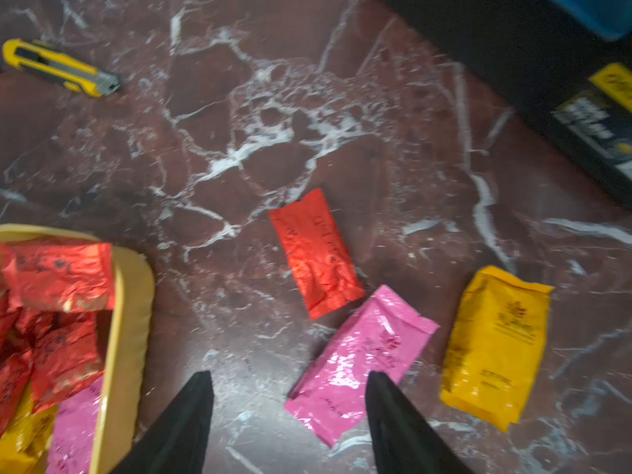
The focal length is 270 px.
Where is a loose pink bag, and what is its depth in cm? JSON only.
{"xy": [358, 360], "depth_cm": 21.4}
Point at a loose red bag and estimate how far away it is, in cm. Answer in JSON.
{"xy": [315, 254], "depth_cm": 23.7}
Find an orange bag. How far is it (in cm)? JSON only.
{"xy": [496, 348], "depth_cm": 20.5}
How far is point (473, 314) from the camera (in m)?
0.22
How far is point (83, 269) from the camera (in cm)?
21.0
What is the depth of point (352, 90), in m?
0.27
